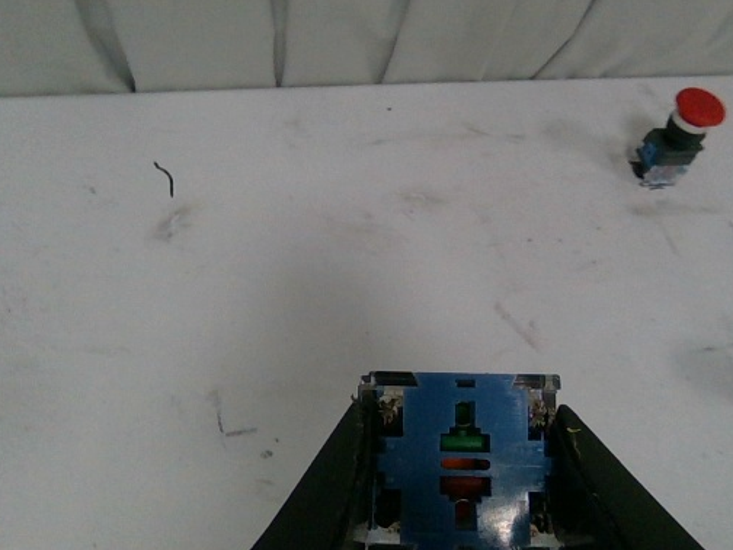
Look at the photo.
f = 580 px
<question>Guess how far point (13, 25) is from the lens. Report lengths in mm.</question>
<answer>382 millimeters</answer>
<question>Distance of point (25, 85) relative to the red button at (681, 136)? Report lengths in mm. It may not be in the frame, in which case answer "N/A".</question>
<answer>481 millimeters</answer>
